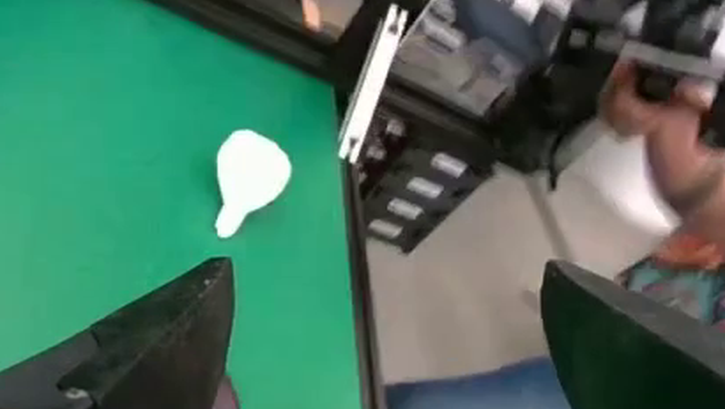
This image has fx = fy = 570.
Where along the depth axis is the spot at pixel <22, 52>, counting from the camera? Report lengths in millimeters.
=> I'd estimate 407 millimeters.
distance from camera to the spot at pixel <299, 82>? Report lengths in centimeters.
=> Maybe 58.8 centimeters.
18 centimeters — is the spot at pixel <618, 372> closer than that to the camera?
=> Yes
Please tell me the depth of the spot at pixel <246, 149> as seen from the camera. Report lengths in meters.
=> 0.406 meters from the camera.
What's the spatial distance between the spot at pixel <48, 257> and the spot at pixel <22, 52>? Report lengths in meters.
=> Best guess: 0.179 meters.
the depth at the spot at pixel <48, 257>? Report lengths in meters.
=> The spot at pixel <48, 257> sits about 0.327 meters away.
